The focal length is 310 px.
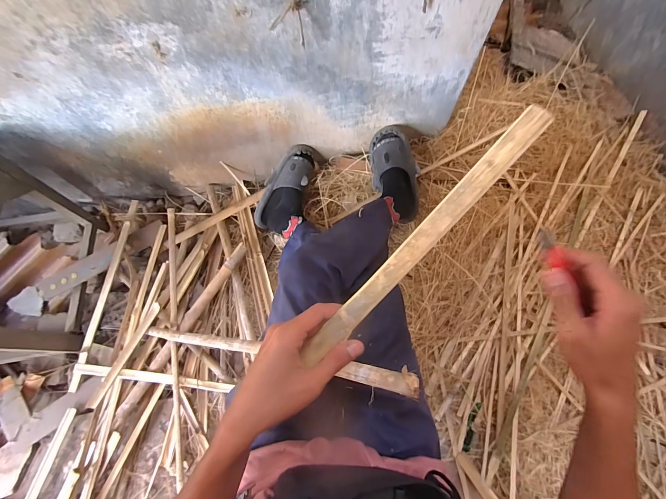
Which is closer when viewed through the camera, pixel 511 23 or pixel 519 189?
pixel 519 189

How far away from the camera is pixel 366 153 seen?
1008 mm

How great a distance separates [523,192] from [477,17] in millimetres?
524

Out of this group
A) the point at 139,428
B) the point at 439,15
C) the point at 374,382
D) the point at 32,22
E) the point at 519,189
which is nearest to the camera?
the point at 374,382

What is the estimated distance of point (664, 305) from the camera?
86.2 centimetres

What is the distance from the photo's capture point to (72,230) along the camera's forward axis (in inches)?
40.70

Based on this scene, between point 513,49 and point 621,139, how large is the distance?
19.06 inches

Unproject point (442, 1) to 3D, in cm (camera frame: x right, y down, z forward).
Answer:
(22.1, -50.2, 62.7)

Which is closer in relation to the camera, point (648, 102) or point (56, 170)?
point (56, 170)

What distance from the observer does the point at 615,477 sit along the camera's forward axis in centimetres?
30.7

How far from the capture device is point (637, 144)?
1.011 m

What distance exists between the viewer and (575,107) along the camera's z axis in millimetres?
984

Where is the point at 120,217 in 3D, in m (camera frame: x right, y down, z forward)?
(-0.685, -0.102, 0.999)

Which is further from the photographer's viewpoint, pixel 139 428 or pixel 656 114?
pixel 656 114

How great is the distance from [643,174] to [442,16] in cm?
84.9

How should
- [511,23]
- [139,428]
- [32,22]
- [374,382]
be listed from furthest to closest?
[511,23] → [139,428] → [32,22] → [374,382]

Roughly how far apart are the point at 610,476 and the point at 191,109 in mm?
960

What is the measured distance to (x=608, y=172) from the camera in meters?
0.998

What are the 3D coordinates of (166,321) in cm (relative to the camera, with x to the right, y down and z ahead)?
(-49.2, 21.3, 91.5)

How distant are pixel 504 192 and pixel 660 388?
645 millimetres

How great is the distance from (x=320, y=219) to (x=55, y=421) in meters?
0.920

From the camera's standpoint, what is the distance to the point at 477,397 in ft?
2.661

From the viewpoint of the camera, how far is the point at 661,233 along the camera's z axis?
0.933 metres
